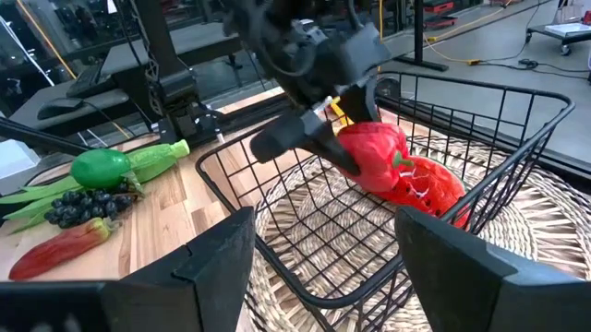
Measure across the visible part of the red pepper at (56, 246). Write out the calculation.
Real size ~ 3.6 cm
Endpoints: (52, 238), (63, 261)
Apparent size = sqrt((63 - 52)**2 + (261 - 238)**2) = 25 px
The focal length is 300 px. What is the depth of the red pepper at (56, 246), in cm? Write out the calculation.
Depth = focal length * real size / apparent size = 300 * 3.6 / 25 = 43.2 cm
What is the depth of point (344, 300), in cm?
14.6
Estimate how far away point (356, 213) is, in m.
0.363
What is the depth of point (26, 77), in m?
2.782
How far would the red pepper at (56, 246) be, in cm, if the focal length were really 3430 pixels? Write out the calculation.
Depth = focal length * real size / apparent size = 3430 * 3.6 / 25 = 493.9 cm
